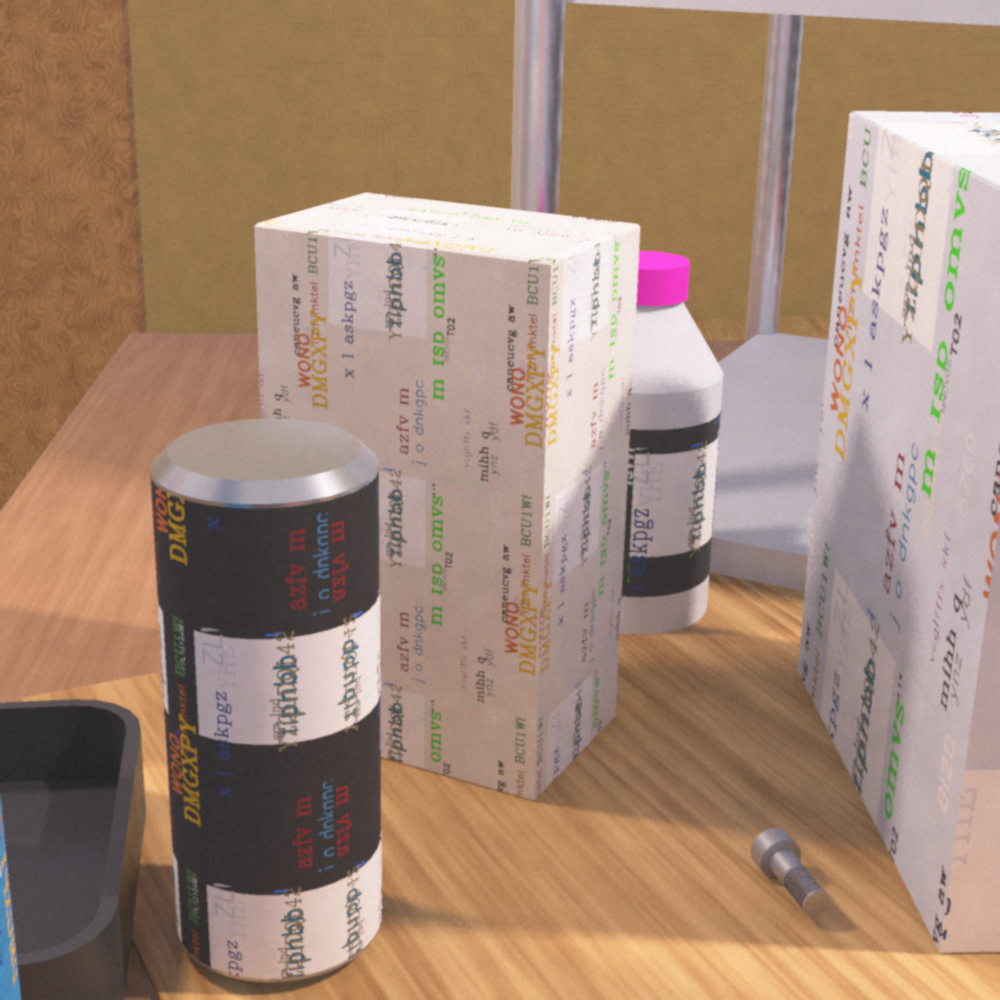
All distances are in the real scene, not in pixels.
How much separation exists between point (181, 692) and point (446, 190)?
11.244 ft

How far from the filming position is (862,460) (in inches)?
19.49

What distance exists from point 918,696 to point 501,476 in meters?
0.129

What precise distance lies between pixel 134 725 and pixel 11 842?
4.6 cm

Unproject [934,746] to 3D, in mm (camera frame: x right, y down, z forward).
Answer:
(114, 65, 429)

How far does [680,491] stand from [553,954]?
0.692 feet

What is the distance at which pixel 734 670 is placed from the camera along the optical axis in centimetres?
57.7

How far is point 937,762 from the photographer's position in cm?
42.6

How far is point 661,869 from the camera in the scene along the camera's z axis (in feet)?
1.508

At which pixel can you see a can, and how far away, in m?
(271,694), 0.375 m

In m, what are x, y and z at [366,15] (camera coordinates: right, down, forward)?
(-0.290, -1.053, 3.553)

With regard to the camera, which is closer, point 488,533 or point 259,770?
point 259,770

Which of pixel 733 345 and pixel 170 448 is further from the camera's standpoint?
pixel 733 345

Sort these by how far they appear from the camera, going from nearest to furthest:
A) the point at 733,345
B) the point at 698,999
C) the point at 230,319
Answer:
the point at 698,999 < the point at 733,345 < the point at 230,319

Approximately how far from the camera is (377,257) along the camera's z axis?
1.503ft

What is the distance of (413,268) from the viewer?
454 millimetres

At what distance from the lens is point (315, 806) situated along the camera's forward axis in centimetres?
38.9

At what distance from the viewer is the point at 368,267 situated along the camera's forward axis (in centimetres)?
46.0
